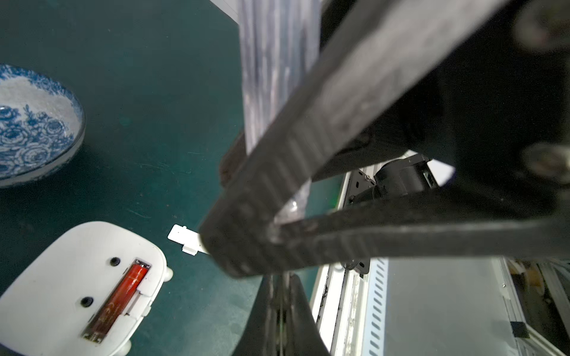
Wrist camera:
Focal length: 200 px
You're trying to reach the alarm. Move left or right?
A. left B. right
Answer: A.
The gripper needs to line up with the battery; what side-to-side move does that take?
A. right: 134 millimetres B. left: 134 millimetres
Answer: B.
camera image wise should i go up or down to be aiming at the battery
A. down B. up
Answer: A.
